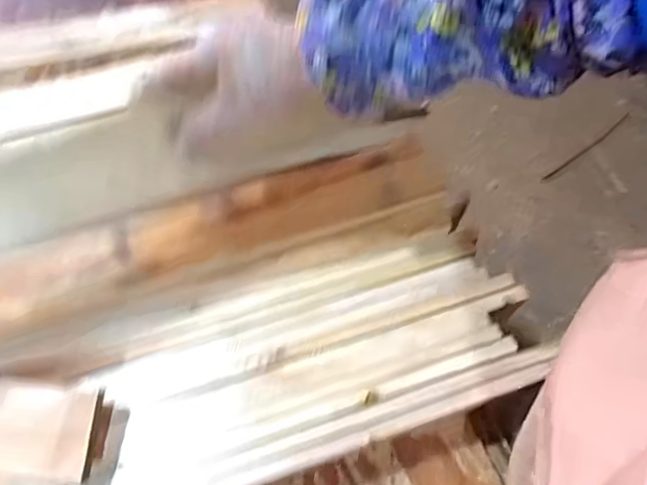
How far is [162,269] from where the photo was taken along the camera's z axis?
55.5 centimetres

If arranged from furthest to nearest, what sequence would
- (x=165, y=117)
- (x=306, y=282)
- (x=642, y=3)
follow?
(x=306, y=282)
(x=165, y=117)
(x=642, y=3)

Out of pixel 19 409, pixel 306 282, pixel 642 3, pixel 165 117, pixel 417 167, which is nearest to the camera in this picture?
pixel 642 3

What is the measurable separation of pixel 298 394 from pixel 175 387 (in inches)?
4.61

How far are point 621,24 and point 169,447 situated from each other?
0.474 metres

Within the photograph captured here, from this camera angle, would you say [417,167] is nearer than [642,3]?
No

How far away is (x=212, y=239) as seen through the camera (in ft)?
1.876

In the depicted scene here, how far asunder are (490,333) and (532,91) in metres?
0.247

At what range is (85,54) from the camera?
80.2 cm

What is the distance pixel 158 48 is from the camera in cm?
81.6

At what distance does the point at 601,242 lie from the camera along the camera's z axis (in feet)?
4.875

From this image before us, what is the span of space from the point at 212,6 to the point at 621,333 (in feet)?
2.622

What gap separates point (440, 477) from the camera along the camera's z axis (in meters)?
0.574

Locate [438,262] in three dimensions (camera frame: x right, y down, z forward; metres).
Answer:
(0.122, 0.022, 0.594)

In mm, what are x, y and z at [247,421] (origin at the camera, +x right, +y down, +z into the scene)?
(-70, 165, 513)

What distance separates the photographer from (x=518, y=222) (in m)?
1.540

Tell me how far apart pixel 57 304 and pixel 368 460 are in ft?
1.147

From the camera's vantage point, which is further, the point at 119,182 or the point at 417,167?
the point at 417,167

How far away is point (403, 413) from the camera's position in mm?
527

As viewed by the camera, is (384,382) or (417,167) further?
(417,167)

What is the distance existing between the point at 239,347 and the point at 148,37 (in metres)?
0.516

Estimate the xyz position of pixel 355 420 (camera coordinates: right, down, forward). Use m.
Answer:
(0.029, 0.166, 0.521)

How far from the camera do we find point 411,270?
589mm
